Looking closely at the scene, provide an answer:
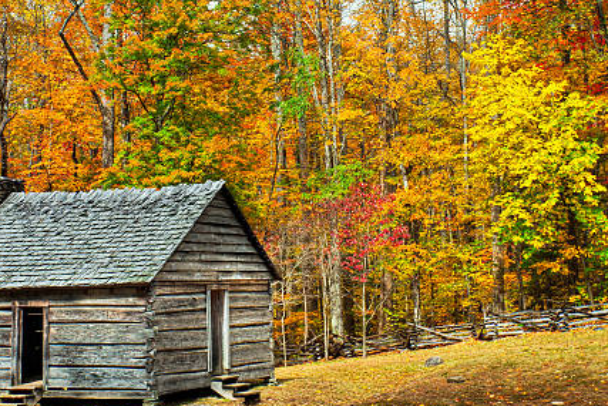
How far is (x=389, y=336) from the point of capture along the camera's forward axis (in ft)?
92.5

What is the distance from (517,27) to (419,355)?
14.2 m

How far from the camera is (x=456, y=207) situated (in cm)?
3002

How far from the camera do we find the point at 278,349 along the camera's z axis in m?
29.0

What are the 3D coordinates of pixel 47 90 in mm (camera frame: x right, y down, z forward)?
(-11379, -4990, 29962)

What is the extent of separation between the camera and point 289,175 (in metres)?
31.8

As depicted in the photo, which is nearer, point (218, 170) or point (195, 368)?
point (195, 368)

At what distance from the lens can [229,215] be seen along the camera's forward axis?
1777 centimetres

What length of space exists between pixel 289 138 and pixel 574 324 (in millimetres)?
17565

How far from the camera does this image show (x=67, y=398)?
1532 centimetres

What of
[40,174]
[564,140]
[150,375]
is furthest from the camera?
[40,174]

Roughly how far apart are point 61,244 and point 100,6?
1279cm

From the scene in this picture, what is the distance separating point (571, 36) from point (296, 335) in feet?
59.5

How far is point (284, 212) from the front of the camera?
96.3ft

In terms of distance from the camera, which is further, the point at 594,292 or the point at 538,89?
the point at 594,292

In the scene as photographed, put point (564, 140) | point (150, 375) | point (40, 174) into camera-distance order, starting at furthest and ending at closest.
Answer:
point (40, 174), point (564, 140), point (150, 375)

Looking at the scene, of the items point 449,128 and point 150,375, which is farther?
point 449,128

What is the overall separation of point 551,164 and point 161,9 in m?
14.4

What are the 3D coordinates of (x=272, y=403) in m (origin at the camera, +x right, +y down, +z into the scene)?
(-0.73, 4.62, 15.95)

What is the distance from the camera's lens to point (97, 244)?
1616 centimetres

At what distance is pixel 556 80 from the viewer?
27217mm

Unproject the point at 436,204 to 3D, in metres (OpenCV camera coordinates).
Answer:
(5.75, 0.05, 30.07)

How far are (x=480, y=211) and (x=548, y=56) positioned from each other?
22.2 ft
